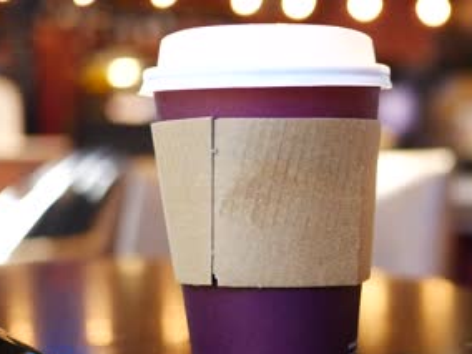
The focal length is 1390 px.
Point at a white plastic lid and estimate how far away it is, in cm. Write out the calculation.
Position in the image: (265, 57)
Opposite edges: (145, 70), (384, 67)
Apparent size = sqrt((384 - 145)^2 + (70 - 67)^2) = 239 px
Physical size ≈ 8.8 cm
Distance from the camera = focal length * physical size / apparent size = 1390 * 8.8 / 239 = 51.2 cm
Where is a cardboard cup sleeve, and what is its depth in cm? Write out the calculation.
Position in the image: (268, 200)
Opposite edges: (162, 193), (373, 206)
Apparent size = sqrt((373 - 162)^2 + (206 - 193)^2) = 211 px
Physical size ≈ 7.9 cm
Distance from the camera = focal length * physical size / apparent size = 1390 * 7.9 / 211 = 52.0 cm
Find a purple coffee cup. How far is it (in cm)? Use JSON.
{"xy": [271, 314], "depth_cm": 51.6}
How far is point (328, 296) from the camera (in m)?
0.525
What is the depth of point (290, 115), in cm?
50.9
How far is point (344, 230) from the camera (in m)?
0.525
